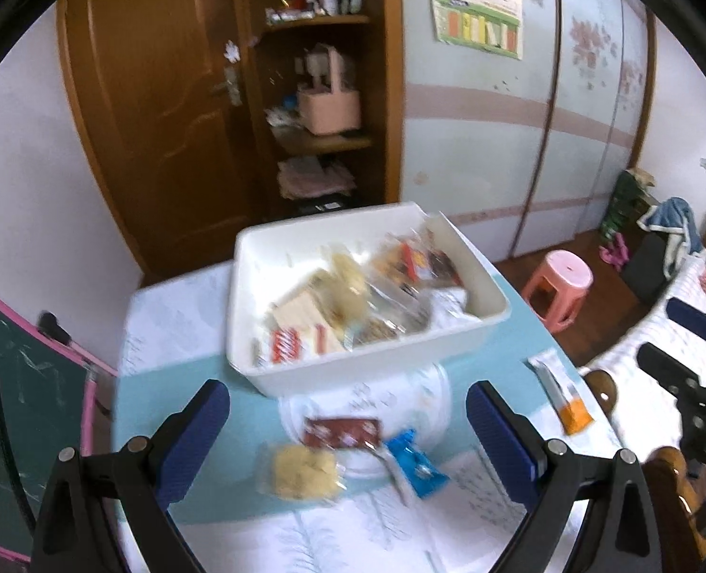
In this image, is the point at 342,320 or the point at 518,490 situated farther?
the point at 342,320

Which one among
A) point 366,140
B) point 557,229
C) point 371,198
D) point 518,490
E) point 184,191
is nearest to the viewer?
point 518,490

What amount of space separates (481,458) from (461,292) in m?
0.21

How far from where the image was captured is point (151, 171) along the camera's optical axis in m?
1.11

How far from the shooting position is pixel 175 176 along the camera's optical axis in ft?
3.90

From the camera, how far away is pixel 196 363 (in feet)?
1.19

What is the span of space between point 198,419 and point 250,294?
33.6 centimetres

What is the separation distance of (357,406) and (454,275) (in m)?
0.23

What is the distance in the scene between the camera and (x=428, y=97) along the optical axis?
2.450 ft

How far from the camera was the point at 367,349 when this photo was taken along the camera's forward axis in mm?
278

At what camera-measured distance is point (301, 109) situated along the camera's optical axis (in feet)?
3.10

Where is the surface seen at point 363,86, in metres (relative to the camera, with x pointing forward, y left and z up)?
(0.786, -0.039, 0.647)

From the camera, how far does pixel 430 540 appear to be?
205mm

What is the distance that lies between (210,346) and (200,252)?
1364 mm

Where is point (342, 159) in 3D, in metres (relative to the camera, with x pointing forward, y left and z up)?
(1.212, 0.042, 0.566)

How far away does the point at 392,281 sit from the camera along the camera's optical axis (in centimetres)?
37.7

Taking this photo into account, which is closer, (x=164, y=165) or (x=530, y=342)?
(x=530, y=342)

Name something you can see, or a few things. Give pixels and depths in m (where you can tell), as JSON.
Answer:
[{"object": "green chalkboard", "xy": [17, 407]}, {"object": "dark red packet", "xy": [341, 430], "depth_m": 0.285}, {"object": "white bin", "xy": [460, 340], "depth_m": 0.312}, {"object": "blue packet", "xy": [418, 466], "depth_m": 0.250}, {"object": "white-and-orange bar", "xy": [562, 398], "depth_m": 0.285}]
